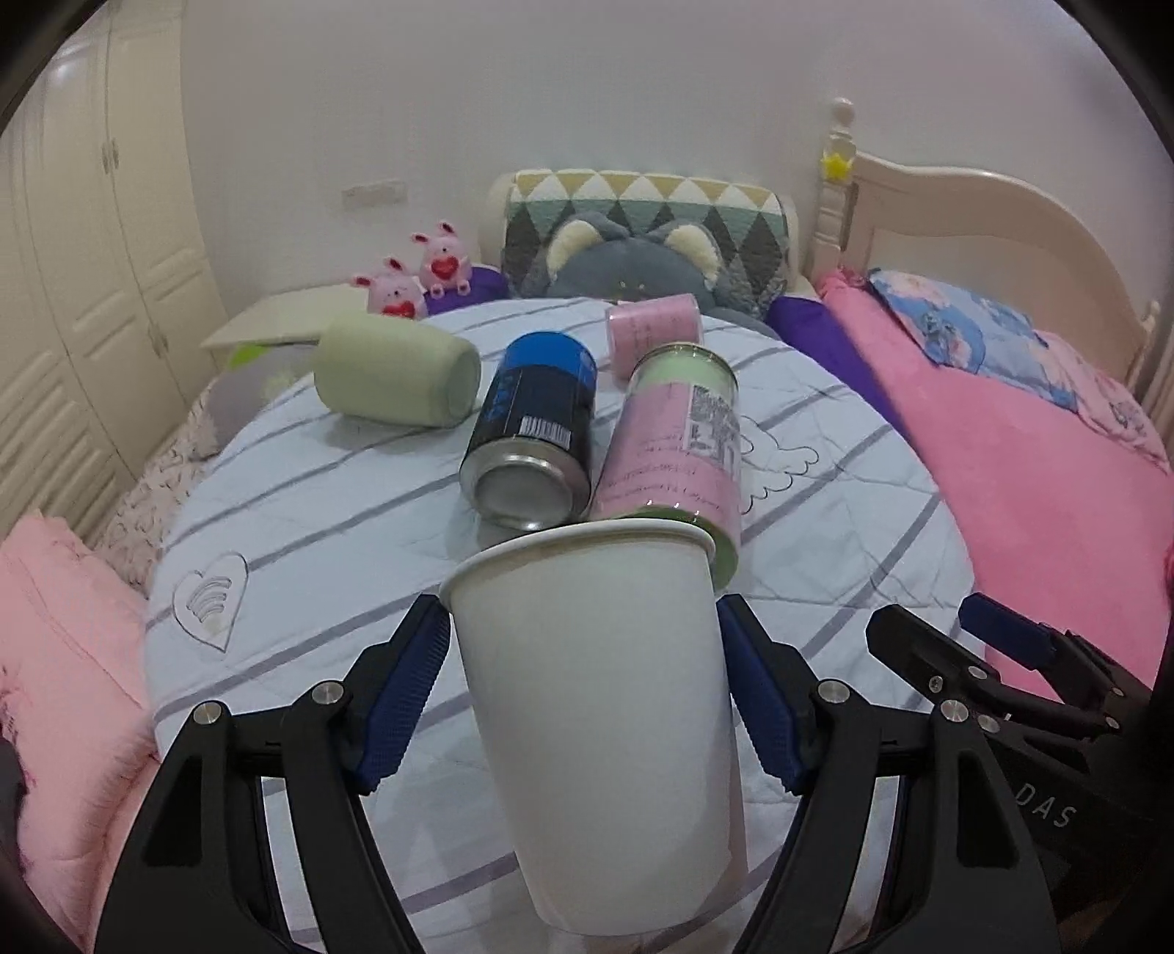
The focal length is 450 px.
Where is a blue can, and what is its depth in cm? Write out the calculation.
Pixel: (533, 430)
Edge pixels: (473, 430), (591, 435)
Size in the image = sqrt((591 - 473)^2 + (435 - 430)^2) = 118 px
True size ≈ 5.8 cm
Distance = focal length * true size / size in the image = 450 * 5.8 / 118 = 22.1 cm
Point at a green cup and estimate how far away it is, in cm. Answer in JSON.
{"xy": [397, 379], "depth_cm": 26.4}
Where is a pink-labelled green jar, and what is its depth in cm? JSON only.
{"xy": [676, 448], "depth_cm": 18.2}
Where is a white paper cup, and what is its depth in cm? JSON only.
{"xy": [602, 705], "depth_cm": 7.7}
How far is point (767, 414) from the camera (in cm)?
30.2
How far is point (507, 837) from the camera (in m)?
0.125
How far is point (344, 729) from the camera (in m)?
0.063
